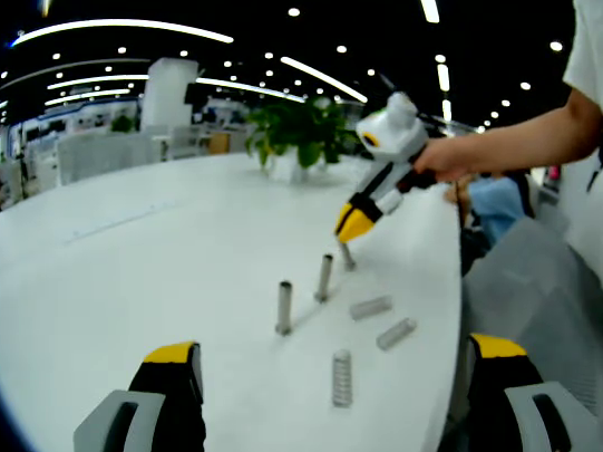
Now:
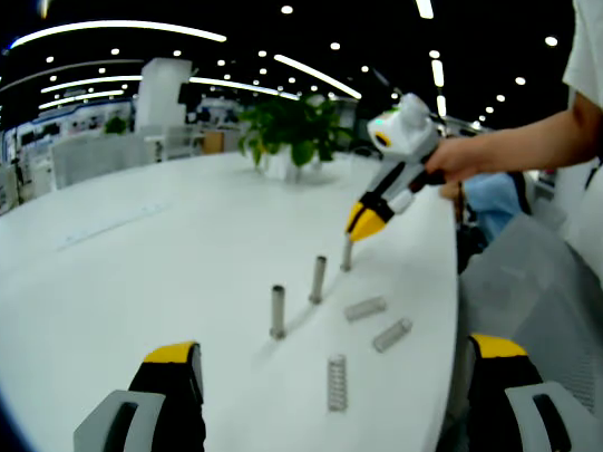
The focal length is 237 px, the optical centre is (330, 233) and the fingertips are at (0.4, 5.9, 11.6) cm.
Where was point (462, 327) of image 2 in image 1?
[465, 328]
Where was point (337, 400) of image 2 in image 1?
[342, 396]
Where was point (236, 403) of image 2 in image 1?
[240, 399]
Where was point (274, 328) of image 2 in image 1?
[280, 324]
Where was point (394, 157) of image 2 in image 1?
[382, 158]
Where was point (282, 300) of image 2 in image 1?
[289, 296]
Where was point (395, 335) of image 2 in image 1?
[399, 334]
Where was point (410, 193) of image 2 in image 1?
[399, 193]
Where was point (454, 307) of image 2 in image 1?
[457, 308]
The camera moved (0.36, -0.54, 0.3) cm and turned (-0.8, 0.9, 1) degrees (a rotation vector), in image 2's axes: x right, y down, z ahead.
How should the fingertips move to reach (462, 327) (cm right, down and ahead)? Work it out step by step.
In image 1: (465, 328)
Lens distortion: too large to triangulate
Depth ~ 28.3 cm
Right of the camera ~ 18.9 cm
Down from the camera ~ 13.6 cm
Offset = (right, down, depth) - fingertips = (18.9, 13.6, 28.3) - (0.4, 5.9, 11.6) = (18.5, 7.7, 16.7) cm
Between the fingers? no
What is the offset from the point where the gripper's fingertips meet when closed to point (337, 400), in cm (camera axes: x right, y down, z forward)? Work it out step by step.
In image 1: (342, 396)
Lens distortion: too large to triangulate
Depth ~ 15.6 cm
Right of the camera ~ 0.6 cm
Down from the camera ~ 13.4 cm
Offset = (right, down, depth) - fingertips = (0.6, 13.4, 15.6) - (0.4, 5.9, 11.6) = (0.2, 7.5, 4.0) cm
Between the fingers? no
